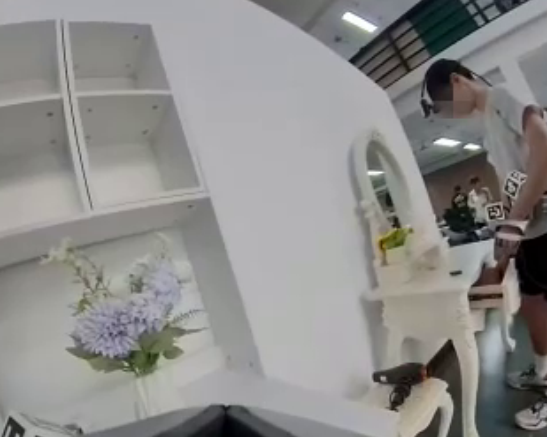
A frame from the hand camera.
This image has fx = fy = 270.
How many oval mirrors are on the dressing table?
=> Just one.
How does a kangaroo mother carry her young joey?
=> She carries it in a pouch on the front of her body.
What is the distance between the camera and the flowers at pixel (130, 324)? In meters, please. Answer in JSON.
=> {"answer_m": 0.21}
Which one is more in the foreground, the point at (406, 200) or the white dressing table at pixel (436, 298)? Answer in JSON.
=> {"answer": "white dressing table at pixel (436, 298)"}
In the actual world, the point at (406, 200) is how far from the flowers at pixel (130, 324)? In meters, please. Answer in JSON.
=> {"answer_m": 1.82}
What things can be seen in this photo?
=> There are white shelves, a vase of flowers, a white dressing table with a mirror, a stool with a hair dryer on it, and some people.
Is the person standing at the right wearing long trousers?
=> No, the person at the right is wearing dark shorts.
